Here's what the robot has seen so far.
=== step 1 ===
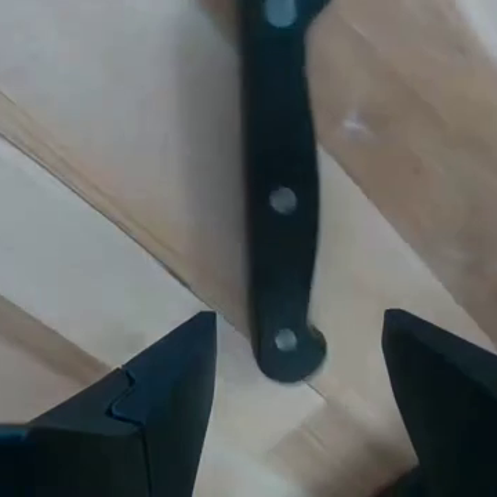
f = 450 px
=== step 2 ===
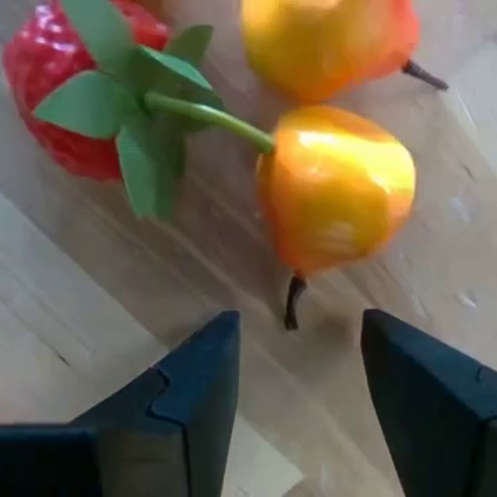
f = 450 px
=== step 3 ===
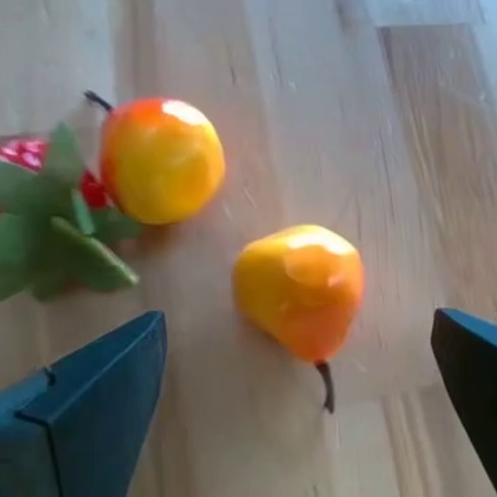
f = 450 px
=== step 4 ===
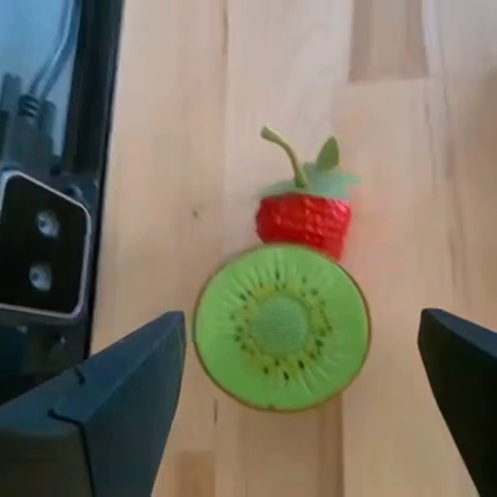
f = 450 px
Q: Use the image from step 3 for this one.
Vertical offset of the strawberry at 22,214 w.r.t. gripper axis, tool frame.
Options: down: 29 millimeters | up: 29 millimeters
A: up: 29 millimeters
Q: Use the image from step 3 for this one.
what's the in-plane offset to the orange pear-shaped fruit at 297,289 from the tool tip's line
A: Left: 4 millimeters, then up: 13 millimeters.
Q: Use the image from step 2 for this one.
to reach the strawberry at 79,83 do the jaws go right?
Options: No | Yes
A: No
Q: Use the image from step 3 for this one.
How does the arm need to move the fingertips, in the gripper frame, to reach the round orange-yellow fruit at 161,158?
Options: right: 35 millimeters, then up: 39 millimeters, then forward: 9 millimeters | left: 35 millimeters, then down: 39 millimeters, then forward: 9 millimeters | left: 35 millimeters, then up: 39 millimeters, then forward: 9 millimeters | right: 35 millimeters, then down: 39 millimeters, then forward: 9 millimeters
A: left: 35 millimeters, then up: 39 millimeters, then forward: 9 millimeters
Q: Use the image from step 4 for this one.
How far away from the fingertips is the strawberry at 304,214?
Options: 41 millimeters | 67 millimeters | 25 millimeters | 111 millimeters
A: 41 millimeters
